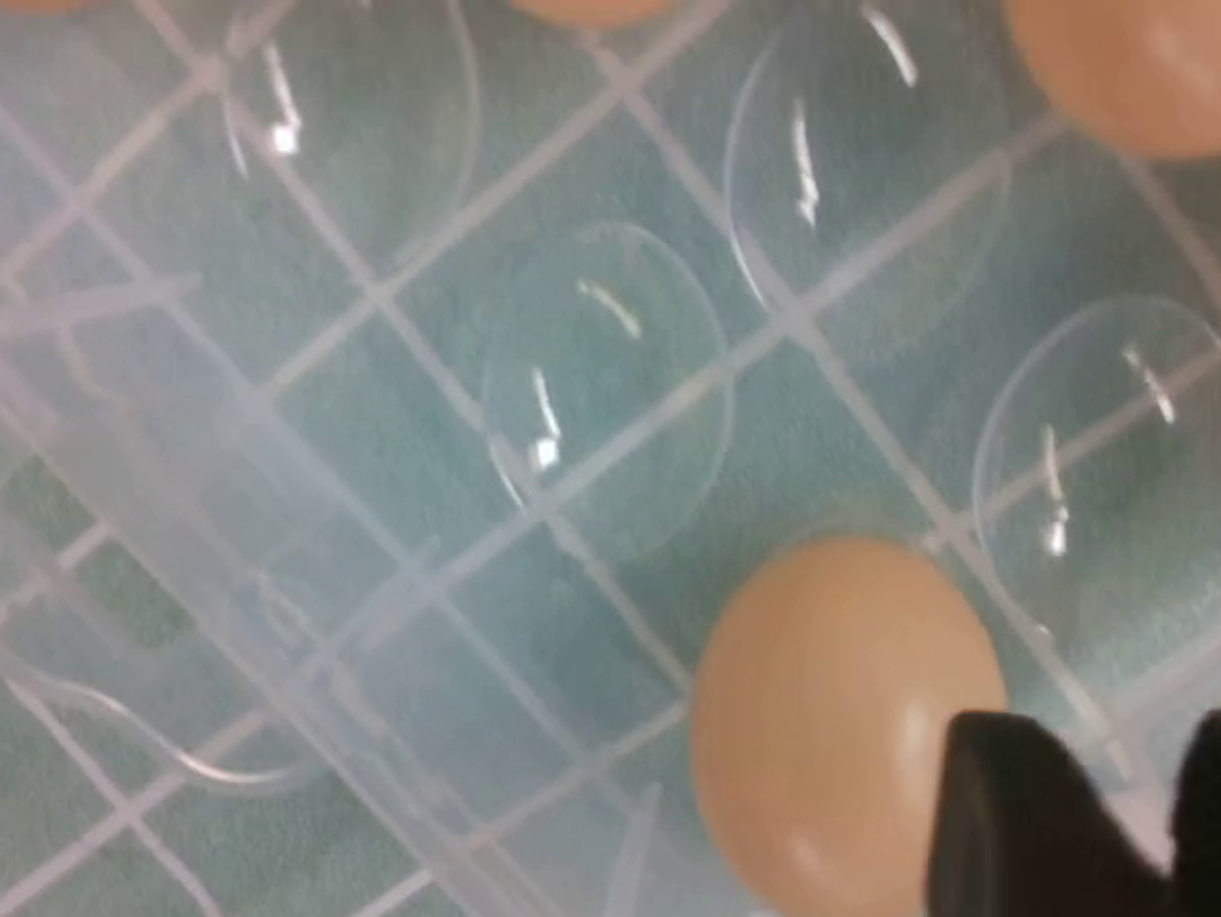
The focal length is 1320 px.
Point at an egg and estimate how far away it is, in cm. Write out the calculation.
Pixel: (844, 657)
Edge pixels: (763, 898), (907, 551)
Size in the image = sqrt((907 - 763)^2 + (898 - 551)^2) = 376 px
Actual size: about 5.0 cm
Distance from the camera = focal length * actual size / size in the image = 1320 * 5.0 / 376 = 17.6 cm
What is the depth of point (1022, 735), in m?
0.109
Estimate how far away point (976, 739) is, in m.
0.108
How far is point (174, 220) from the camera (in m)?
0.207
